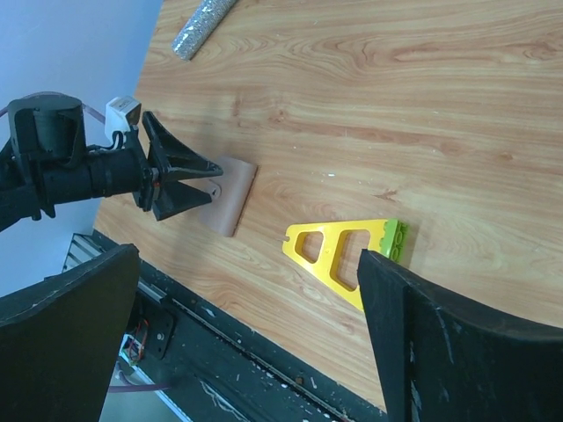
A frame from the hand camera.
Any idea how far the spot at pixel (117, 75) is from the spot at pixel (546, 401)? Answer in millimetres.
888 millimetres.

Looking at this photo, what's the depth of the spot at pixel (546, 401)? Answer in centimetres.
5.7 centimetres.

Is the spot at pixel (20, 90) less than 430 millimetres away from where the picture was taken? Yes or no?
No.

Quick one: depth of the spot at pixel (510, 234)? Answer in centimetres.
33.2 centimetres.

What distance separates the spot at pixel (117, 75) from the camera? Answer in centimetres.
78.7 centimetres.

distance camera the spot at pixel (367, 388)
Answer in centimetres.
37.8 centimetres.

